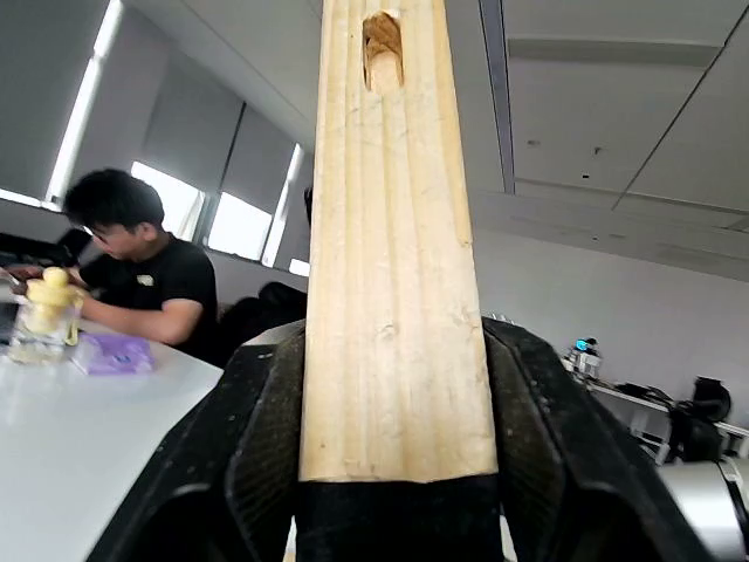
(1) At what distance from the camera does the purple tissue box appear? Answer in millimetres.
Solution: 701
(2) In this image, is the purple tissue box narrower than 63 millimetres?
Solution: nope
